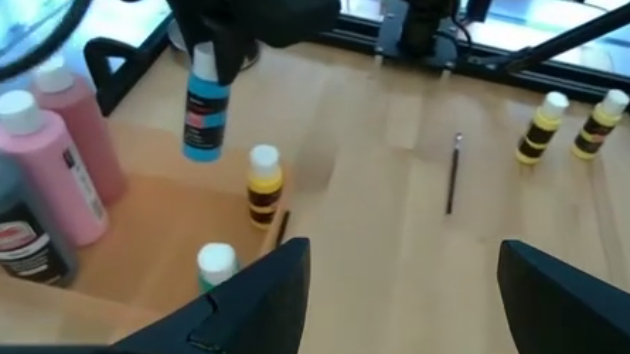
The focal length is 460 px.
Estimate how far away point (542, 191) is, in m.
0.580
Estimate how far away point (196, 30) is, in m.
0.327
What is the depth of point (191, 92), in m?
0.360
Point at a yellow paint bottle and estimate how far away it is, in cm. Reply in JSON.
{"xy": [547, 118], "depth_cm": 55.5}
